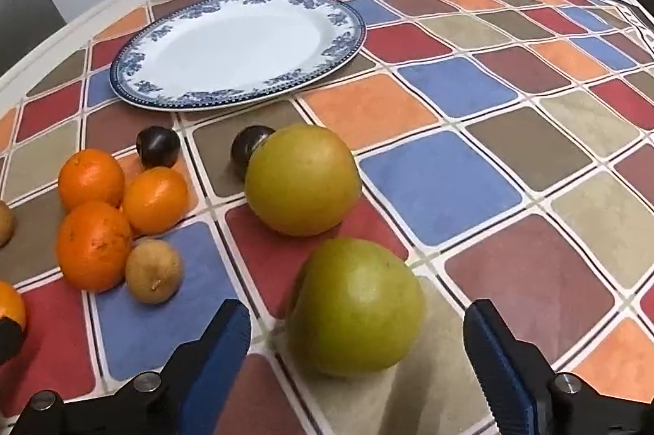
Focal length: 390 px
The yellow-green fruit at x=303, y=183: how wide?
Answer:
~4.7 cm
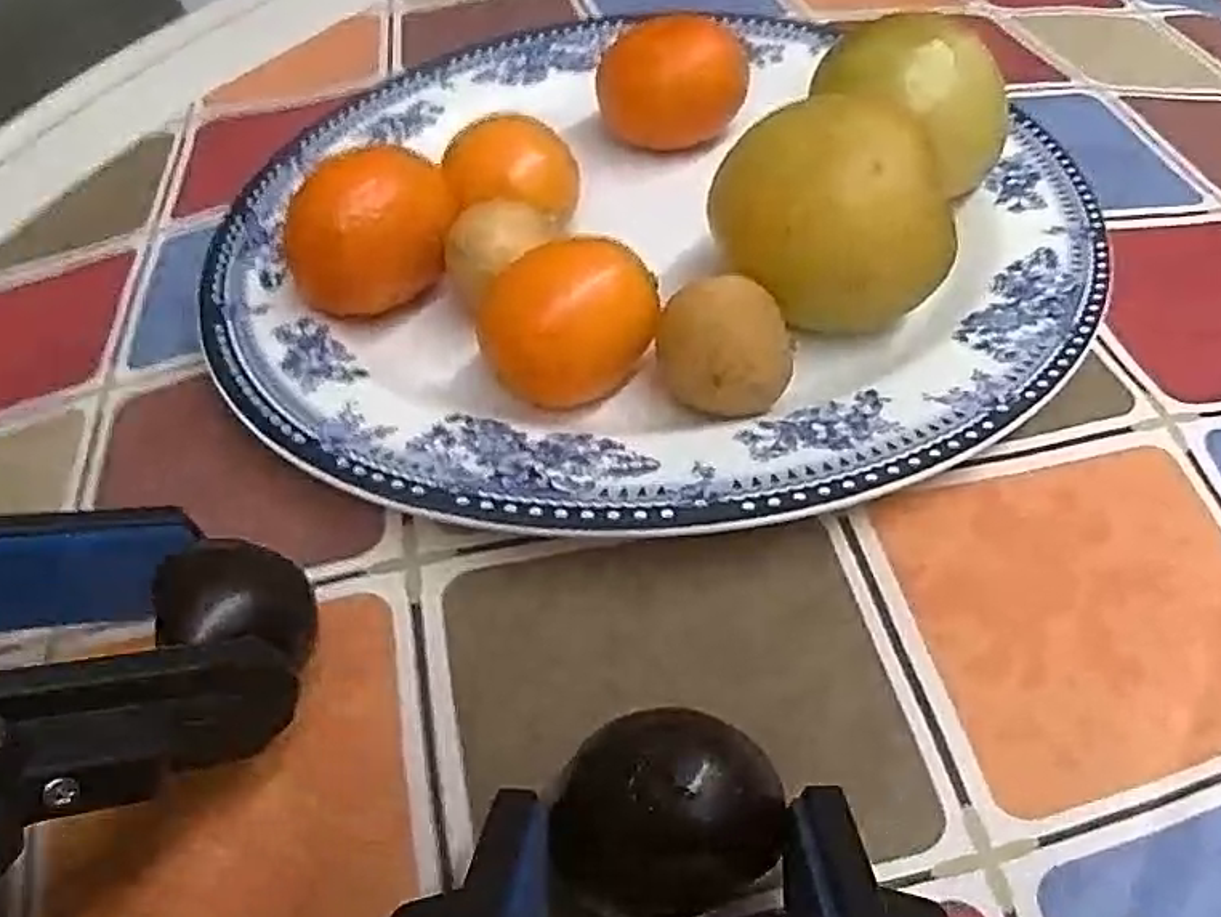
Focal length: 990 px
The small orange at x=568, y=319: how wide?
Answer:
~3.1 cm
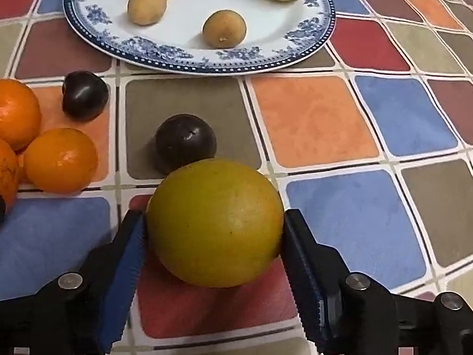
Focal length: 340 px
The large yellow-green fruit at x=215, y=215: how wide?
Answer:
~4.5 cm
